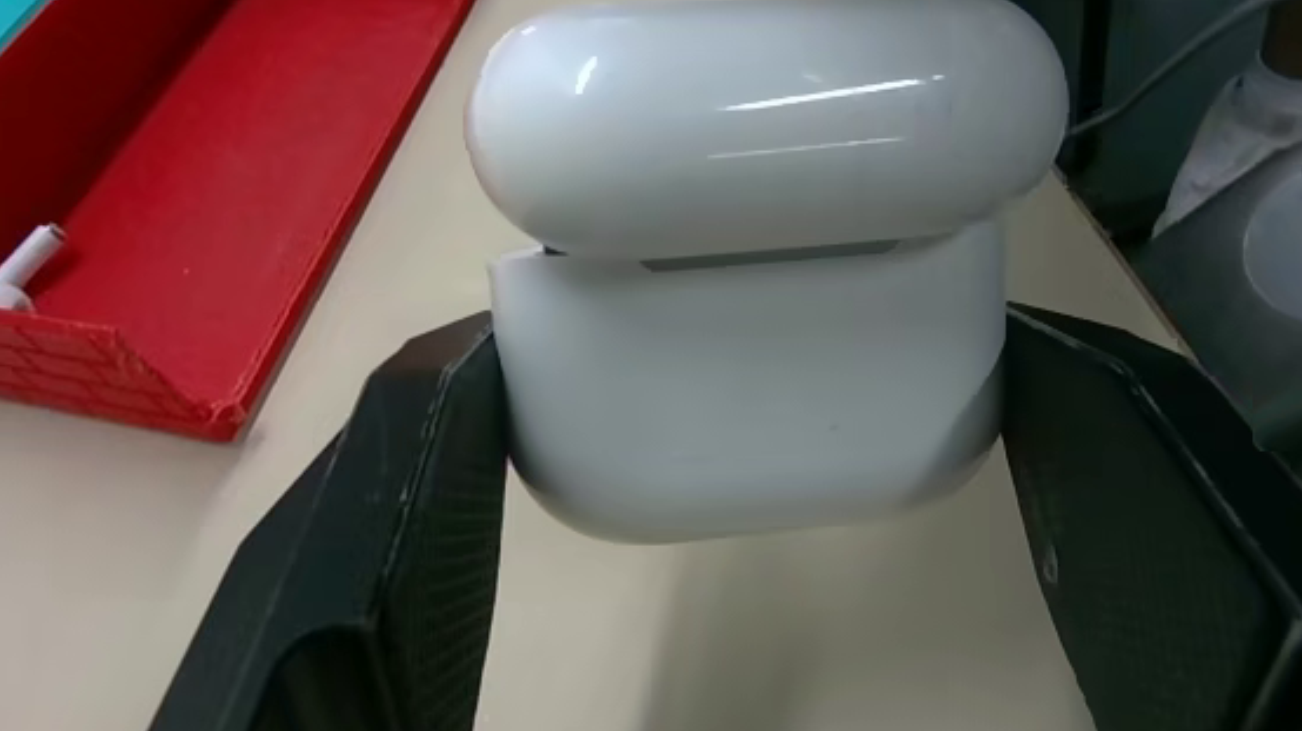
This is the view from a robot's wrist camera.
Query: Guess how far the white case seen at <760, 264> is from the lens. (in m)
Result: About 0.085 meters.
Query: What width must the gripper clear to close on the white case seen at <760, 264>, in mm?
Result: Maybe 48 millimeters.
